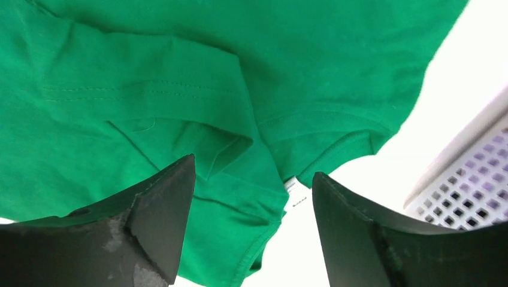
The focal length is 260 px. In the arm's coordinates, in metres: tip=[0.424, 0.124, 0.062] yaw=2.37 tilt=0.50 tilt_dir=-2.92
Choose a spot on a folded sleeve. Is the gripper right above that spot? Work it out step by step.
Folded sleeve: pixel (198, 114)
Spot straight below the gripper: (237, 147)
Gap right in the image ≈ -0.023 m
Gap up in the image ≈ 0.024 m
Image right, in the arm's axes = (cos(yaw), sin(yaw)) = (cos(2.37), sin(2.37)) = (-0.717, 0.697)
Image up, in the arm's axes = (-sin(yaw), cos(yaw)) = (-0.697, -0.717)
Move = gap right · image right + gap up · image up = -0.023 · (-0.717, 0.697) + 0.024 · (-0.697, -0.717) = (0.000, -0.033) m
New position = tip + move = (0.424, 0.124) + (0.000, -0.033) = (0.424, 0.091) m
Length of the move = √(0.000² + (-0.033)²) = 0.033 m
Lined up (within 0.02 m)? 0.033 ≥ 0.02, so no
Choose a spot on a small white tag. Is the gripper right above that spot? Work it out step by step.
Small white tag: pixel (295, 194)
Spot straight below the gripper: (237, 147)
Gap right in the image ≈ 0.052 m
Gap up in the image ≈ -0.056 m
Image right, in the arm's axes = (cos(yaw), sin(yaw)) = (cos(2.37), sin(2.37)) = (-0.717, 0.697)
Image up, in the arm's axes = (-sin(yaw), cos(yaw)) = (-0.697, -0.717)
Move = gap right · image right + gap up · image up = 0.052 · (-0.717, 0.697) + (-0.056) · (-0.697, -0.717) = (0.002, 0.076) m
New position = tip + move = (0.424, 0.124) + (0.002, 0.076) = (0.426, 0.200) m
Length of the move = √(0.002² + 0.076²) = 0.076 m
Lined up (within 0.02 m)? 0.076 ≥ 0.02, so no
